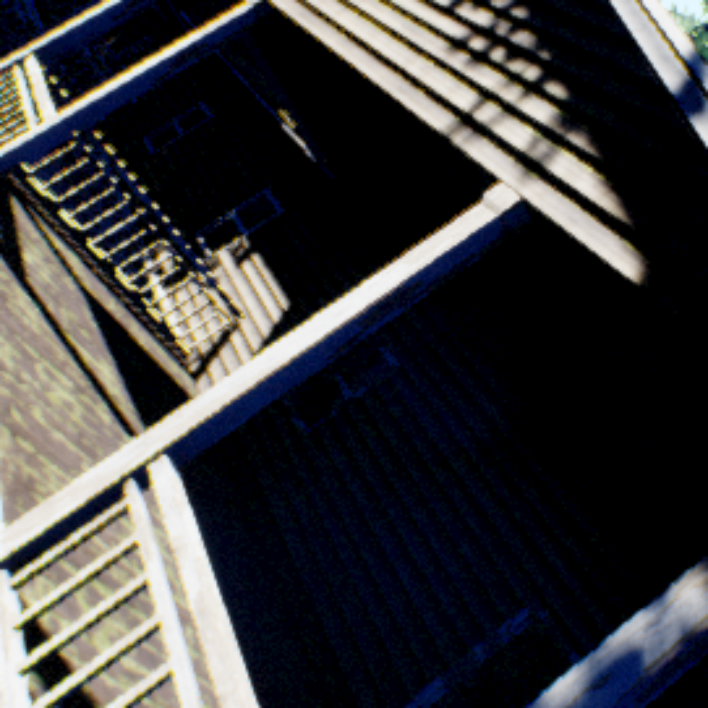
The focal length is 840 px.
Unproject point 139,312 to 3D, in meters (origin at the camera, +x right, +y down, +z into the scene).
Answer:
(-2.97, -0.69, 12.70)

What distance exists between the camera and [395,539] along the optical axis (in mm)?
9845

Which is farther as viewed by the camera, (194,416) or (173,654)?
(194,416)

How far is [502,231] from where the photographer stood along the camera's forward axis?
482 cm

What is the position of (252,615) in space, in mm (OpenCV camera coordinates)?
(-877, 2406, 8528)

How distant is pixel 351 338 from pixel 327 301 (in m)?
8.26

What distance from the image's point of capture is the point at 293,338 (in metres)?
4.86

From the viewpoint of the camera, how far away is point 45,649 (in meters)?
4.36

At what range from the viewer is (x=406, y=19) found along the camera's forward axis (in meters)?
6.85

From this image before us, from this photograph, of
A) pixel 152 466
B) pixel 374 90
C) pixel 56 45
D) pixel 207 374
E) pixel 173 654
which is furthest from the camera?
pixel 207 374

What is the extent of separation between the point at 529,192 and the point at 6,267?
18.5ft

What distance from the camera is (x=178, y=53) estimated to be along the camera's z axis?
27.9 ft

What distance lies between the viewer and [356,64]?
6.70 metres

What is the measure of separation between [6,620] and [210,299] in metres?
9.04

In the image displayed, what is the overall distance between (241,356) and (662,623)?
34.7 ft

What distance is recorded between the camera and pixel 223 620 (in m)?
3.98

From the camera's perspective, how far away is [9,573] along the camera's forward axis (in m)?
4.83

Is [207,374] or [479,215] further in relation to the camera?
[207,374]

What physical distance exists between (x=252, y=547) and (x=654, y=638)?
297 inches

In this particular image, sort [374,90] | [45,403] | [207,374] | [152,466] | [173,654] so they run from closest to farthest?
[173,654]
[152,466]
[374,90]
[45,403]
[207,374]

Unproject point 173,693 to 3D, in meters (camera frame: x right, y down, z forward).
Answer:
(-1.10, 2.16, 6.01)

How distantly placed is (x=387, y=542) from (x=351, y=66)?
5.48 meters

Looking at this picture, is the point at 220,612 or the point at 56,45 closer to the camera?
the point at 220,612
